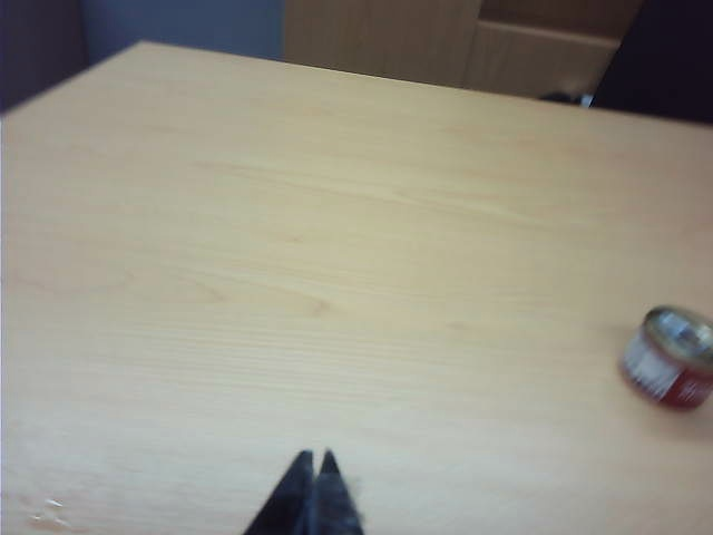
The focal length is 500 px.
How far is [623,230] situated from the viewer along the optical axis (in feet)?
1.679

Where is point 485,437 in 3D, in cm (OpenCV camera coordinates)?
(6.5, 9.2, 27.6)

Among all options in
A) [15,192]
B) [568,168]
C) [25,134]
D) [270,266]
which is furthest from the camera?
[568,168]

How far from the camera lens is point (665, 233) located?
52.1cm

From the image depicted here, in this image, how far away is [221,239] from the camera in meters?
0.395

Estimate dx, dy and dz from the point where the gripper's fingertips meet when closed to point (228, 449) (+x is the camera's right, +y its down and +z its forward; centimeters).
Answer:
(-5.8, 5.1, 15.4)

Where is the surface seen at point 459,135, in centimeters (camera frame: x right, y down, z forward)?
(12.6, -18.0, 68.2)

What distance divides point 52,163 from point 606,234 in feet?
1.714

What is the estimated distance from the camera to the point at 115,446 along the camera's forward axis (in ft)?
0.794

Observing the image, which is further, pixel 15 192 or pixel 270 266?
pixel 15 192

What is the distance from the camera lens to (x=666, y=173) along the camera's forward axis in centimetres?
67.6

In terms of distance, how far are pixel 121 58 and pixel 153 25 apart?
1.453 m

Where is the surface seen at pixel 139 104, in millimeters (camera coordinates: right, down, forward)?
(-268, -195, 602)

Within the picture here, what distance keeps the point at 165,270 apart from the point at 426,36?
130.4 centimetres

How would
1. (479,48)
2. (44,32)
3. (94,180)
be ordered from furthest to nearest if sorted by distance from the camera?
(44,32), (479,48), (94,180)

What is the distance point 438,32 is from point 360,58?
0.762 ft

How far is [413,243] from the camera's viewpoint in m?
0.432

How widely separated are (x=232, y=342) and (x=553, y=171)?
1.541 feet

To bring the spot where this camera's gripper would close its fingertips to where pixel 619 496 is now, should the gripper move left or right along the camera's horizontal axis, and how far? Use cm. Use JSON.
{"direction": "right", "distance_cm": 13.8}

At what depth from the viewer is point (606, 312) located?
38.9cm

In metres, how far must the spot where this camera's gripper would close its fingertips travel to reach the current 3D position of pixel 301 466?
0.005

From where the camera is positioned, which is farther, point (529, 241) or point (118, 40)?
point (118, 40)

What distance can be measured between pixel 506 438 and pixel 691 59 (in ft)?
4.077

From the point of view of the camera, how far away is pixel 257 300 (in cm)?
34.2

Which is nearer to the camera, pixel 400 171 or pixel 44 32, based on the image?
pixel 400 171

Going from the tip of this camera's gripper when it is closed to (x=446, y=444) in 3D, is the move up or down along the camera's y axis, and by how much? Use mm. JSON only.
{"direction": "down", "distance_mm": 55}

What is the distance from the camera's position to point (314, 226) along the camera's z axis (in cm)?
43.1
